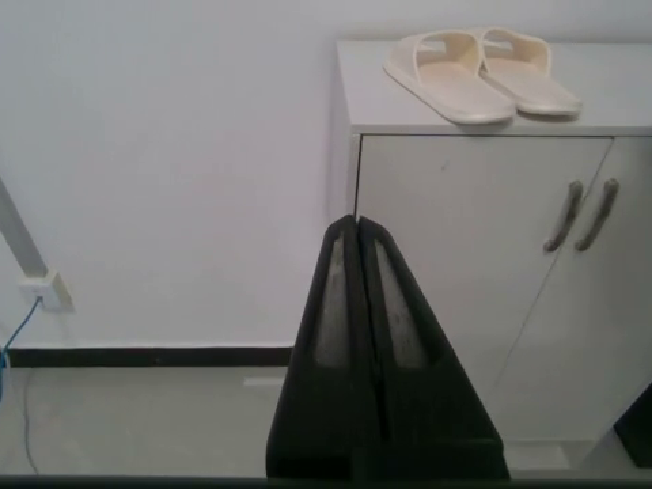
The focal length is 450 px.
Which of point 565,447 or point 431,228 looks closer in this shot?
point 431,228

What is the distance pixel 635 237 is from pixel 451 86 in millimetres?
276

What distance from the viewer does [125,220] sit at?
76.3 cm

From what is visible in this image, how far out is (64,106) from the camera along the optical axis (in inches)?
25.06

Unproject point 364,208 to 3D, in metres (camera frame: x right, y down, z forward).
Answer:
(0.038, -0.035, 0.441)

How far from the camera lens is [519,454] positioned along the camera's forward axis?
2.983ft

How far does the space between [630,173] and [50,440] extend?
1074 mm

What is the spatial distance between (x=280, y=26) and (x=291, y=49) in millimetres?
32

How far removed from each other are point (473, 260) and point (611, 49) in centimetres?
37.5

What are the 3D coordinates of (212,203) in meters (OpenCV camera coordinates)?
(-0.192, -0.070, 0.750)

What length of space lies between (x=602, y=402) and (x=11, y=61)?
3.357ft

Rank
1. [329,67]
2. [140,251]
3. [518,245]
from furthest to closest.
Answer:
1. [140,251]
2. [329,67]
3. [518,245]

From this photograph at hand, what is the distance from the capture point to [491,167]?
427 millimetres

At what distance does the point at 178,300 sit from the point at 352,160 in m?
0.609

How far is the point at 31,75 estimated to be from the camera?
60.9 centimetres

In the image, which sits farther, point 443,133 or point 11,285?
point 11,285

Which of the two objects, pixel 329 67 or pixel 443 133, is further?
pixel 329 67

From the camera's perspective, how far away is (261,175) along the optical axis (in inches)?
28.41

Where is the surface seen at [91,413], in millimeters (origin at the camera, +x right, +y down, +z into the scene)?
(-495, 357, 922)

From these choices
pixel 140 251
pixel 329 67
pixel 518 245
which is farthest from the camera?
pixel 140 251

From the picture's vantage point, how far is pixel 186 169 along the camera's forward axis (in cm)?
70.8

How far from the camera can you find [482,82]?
0.440m

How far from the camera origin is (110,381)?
97.3 cm
